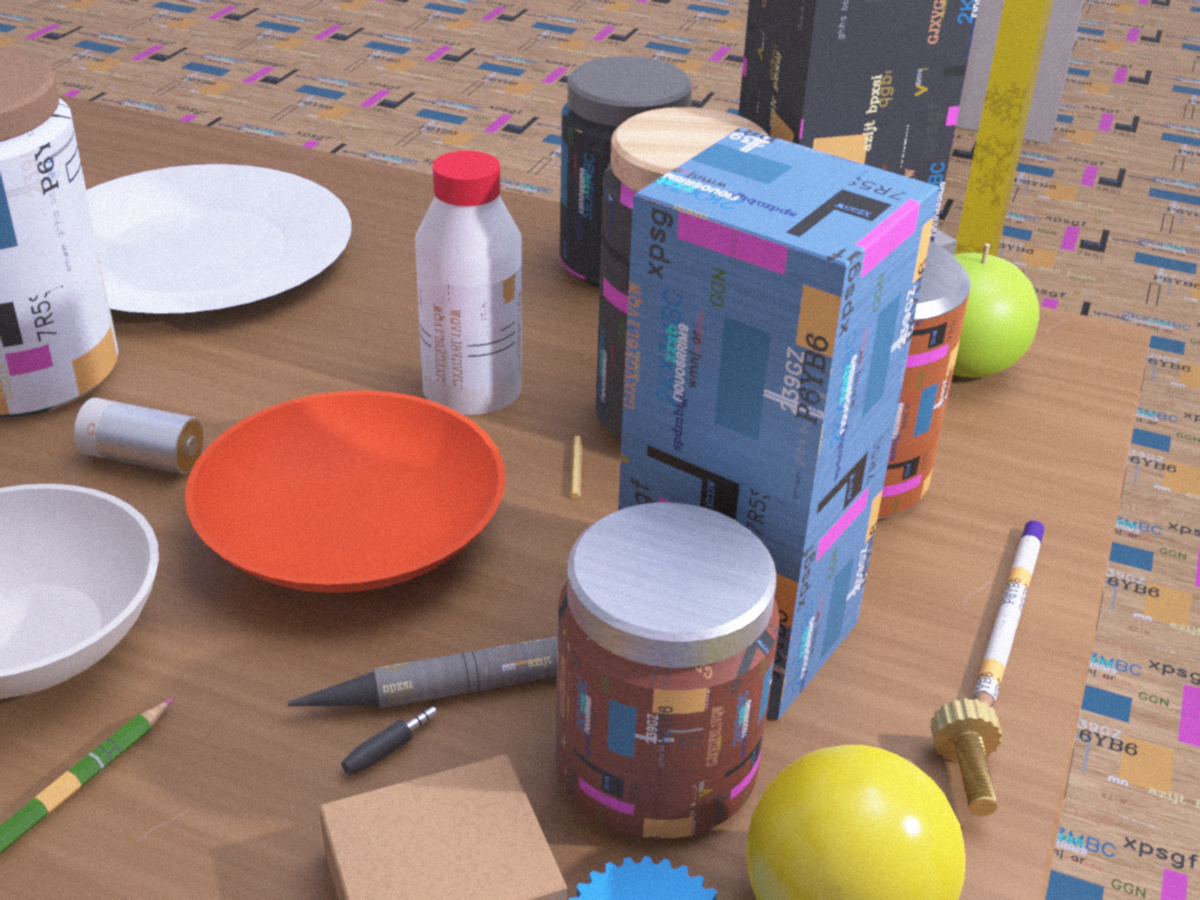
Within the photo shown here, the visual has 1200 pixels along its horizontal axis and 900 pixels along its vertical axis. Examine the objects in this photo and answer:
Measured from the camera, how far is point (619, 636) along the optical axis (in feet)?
1.431

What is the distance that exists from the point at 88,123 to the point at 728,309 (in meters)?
0.640

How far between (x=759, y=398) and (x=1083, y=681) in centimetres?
19.7

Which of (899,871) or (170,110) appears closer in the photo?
(899,871)

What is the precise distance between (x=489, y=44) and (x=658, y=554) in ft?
11.076

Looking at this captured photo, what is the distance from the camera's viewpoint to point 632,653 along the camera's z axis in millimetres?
438

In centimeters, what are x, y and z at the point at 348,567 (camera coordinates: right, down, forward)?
(-10.3, 4.8, 59.0)

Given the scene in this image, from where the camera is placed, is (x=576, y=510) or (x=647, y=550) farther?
(x=576, y=510)

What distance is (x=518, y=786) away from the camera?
0.472 meters

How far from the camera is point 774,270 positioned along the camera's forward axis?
435 mm

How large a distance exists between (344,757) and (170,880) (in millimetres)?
73

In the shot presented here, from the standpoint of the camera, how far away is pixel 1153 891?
1618mm

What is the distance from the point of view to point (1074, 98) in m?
3.480

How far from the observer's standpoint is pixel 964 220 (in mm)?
2518

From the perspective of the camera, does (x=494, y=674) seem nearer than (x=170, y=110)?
Yes

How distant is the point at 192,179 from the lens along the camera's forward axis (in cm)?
85.3

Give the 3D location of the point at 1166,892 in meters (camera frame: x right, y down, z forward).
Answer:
(0.639, 0.499, 1.617)

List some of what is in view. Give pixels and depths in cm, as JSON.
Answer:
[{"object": "box", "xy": [774, 363], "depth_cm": 45.2}, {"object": "jar", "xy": [664, 668], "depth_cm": 44.0}]
